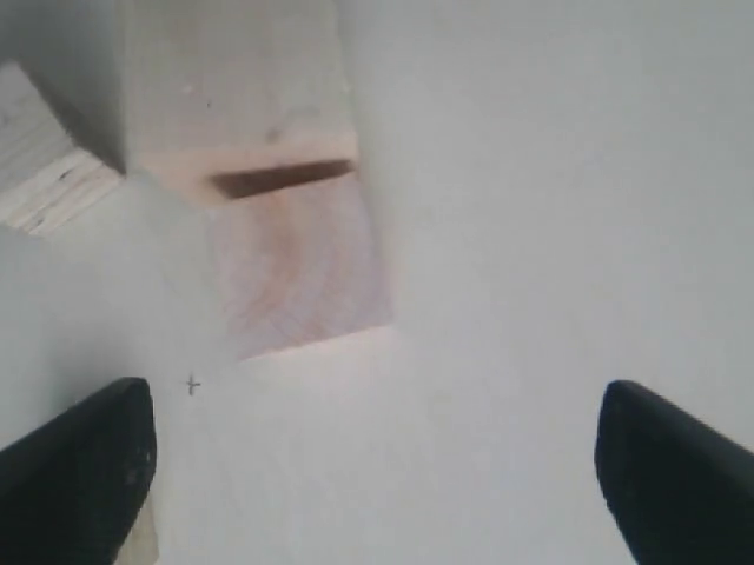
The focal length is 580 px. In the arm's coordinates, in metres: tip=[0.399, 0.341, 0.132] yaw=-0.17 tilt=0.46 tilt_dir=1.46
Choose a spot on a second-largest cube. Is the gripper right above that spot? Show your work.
Second-largest cube: at (301, 265)
Where the gripper would land: (376, 361)
Error right in the picture ≈ -0.030 m
Error up in the picture ≈ 0.039 m
Picture right, in the arm's axes = (cos(yaw), sin(yaw)) = (cos(-0.17), sin(-0.17)) = (0.986, -0.169)
Picture up, in the arm's axes = (-sin(yaw), cos(yaw)) = (0.169, 0.986)
Move = error right × picture right + error up × picture up = -0.030 × (0.986, -0.169) + 0.039 × (0.169, 0.986) = (-0.023, 0.044) m
Target = tip + move = (0.399, 0.341) + (-0.023, 0.044) = (0.376, 0.385) m
Distance to move = √((-0.023)² + 0.044²) = 0.050 m
Lined up (within 0.02 m)? 0.050 ≥ 0.02, so no
